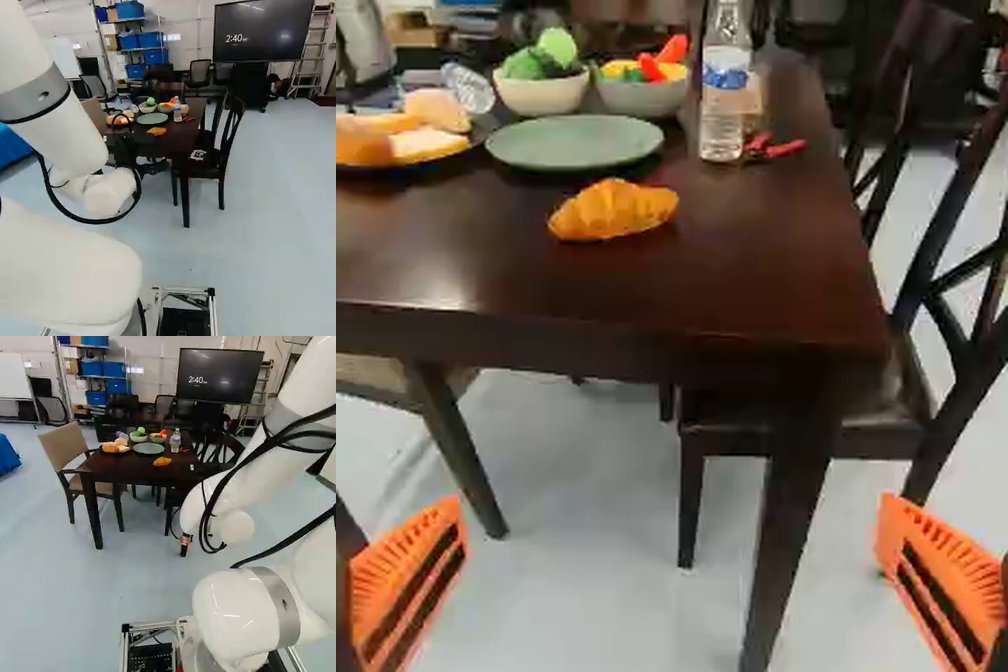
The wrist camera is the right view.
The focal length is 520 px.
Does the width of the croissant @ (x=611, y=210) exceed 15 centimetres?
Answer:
no
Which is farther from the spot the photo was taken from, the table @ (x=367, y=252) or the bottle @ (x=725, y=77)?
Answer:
the bottle
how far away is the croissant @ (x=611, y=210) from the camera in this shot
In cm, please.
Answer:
52.2 centimetres
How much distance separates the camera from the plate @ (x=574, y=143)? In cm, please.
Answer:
77.1 centimetres
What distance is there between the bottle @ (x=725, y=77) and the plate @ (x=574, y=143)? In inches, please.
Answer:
9.6 inches
